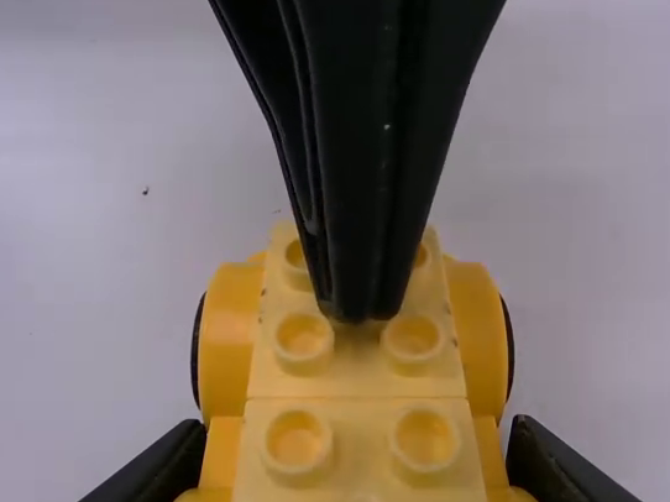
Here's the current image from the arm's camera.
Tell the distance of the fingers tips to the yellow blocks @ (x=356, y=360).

The fingertips are 3.2 centimetres from the yellow blocks @ (x=356, y=360).

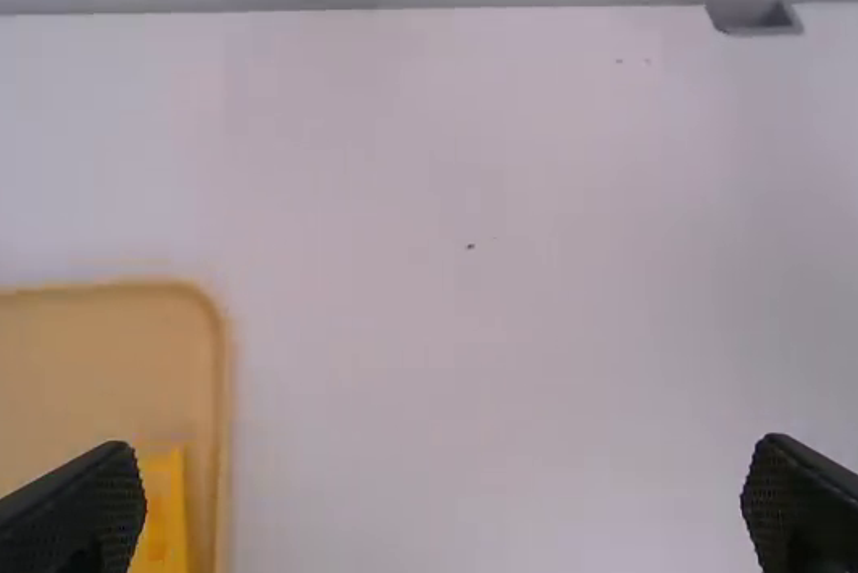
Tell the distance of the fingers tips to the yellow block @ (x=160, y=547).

The fingertips are 18.2 centimetres from the yellow block @ (x=160, y=547).

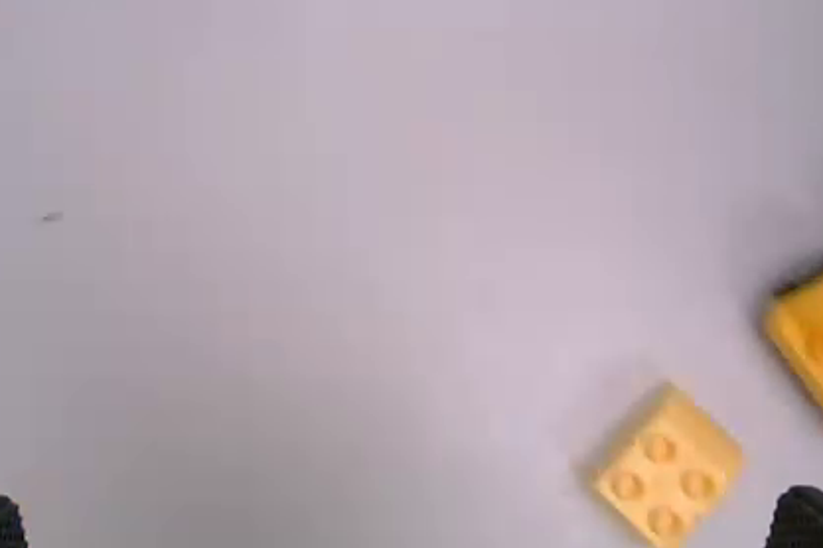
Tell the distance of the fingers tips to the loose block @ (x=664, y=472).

The fingertips are 18.0 centimetres from the loose block @ (x=664, y=472).

